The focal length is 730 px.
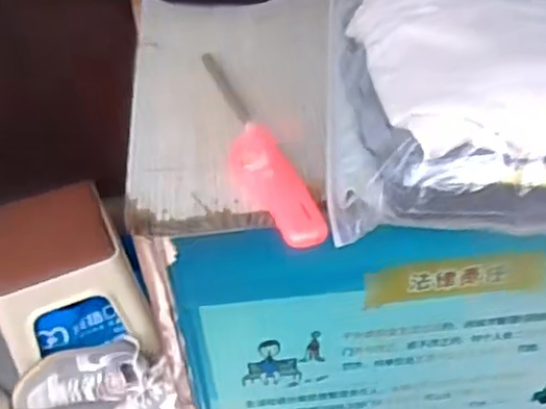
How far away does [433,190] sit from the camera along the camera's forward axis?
45.3cm

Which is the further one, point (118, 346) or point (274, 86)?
point (118, 346)

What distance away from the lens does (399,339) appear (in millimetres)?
683

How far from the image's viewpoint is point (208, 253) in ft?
1.850

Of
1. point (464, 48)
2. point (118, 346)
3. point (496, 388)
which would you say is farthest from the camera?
point (118, 346)

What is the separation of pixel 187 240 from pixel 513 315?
12.54 inches

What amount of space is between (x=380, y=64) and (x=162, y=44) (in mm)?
260

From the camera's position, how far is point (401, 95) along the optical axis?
1.614ft

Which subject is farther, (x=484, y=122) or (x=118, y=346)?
(x=118, y=346)

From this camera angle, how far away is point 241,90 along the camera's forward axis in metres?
0.645

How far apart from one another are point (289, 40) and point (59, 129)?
137.5 cm

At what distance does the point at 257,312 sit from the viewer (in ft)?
2.106

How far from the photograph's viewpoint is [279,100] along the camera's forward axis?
62.9 cm

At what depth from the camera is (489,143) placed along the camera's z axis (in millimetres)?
453

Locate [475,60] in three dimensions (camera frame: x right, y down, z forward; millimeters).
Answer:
(135, -96, 485)

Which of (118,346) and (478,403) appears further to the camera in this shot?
(118,346)

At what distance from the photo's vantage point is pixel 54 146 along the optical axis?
1942mm

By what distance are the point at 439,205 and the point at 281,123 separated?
0.194 meters

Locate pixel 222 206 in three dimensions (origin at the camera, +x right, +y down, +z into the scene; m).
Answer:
(-0.038, 0.002, 0.546)

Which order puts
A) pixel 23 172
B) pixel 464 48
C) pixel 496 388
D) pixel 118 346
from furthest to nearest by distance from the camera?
pixel 23 172 > pixel 118 346 > pixel 496 388 > pixel 464 48

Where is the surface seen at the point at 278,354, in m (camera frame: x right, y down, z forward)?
(0.006, 0.141, 0.680)

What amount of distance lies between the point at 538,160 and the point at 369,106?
126 millimetres

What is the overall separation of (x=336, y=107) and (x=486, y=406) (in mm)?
425
